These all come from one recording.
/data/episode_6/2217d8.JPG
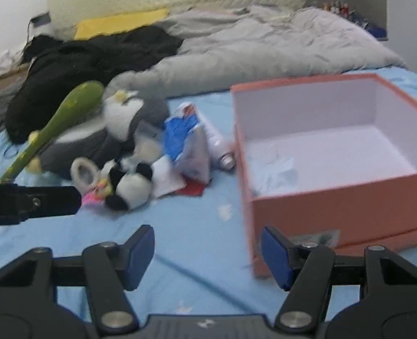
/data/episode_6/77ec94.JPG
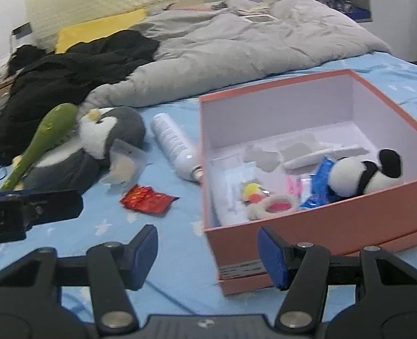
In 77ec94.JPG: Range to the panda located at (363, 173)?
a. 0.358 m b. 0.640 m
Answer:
a.
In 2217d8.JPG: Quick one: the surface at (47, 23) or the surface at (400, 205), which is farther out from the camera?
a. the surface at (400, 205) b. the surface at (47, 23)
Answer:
b.
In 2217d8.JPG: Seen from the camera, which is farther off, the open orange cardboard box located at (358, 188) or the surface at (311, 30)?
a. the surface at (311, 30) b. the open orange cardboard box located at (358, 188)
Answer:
a.
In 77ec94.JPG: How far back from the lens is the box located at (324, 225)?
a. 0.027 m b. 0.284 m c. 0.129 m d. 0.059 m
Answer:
b.
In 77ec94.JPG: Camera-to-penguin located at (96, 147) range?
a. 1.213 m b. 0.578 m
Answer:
b.
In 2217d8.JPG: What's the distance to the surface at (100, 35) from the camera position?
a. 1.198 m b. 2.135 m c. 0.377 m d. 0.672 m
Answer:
a.
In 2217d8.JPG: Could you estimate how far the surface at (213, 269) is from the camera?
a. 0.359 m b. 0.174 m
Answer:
a.
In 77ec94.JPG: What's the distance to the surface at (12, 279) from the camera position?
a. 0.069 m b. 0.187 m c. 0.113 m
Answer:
a.
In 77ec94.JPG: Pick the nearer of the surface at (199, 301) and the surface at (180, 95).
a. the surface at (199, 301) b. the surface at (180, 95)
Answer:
a.
